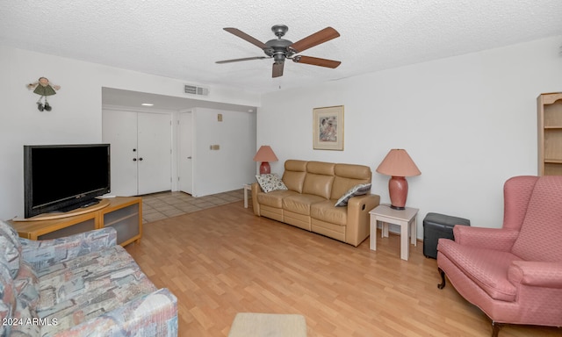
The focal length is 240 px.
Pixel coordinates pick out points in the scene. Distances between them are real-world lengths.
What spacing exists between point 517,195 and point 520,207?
0.11 m

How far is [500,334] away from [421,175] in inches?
76.7

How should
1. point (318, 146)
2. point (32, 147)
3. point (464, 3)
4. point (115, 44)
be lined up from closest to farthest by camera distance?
point (464, 3) < point (32, 147) < point (115, 44) < point (318, 146)

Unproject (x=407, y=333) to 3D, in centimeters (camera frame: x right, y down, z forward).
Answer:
(88, 116, 169)

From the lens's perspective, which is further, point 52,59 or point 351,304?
point 52,59

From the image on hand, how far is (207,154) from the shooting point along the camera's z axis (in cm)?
589

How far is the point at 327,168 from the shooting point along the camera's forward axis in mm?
4062

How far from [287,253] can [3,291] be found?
234cm

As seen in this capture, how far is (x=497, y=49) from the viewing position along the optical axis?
8.75 feet

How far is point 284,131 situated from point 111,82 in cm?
294

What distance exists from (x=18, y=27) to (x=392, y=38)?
11.5ft

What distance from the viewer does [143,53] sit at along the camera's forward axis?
2801 mm

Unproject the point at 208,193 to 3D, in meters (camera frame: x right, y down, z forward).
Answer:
(-1.80, 0.62, 5.97)

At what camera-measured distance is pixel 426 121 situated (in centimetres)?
319

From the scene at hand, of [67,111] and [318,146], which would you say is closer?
[67,111]

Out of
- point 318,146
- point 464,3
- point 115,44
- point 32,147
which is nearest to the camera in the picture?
point 464,3

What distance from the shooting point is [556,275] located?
1.44 m

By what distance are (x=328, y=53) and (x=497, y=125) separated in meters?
2.07

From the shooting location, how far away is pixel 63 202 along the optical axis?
8.20ft

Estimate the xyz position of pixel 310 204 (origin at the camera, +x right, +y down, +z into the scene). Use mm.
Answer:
(430, 520, 3516)

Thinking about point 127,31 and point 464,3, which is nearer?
point 464,3

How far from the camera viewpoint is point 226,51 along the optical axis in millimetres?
2717

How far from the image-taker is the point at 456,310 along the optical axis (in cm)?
191
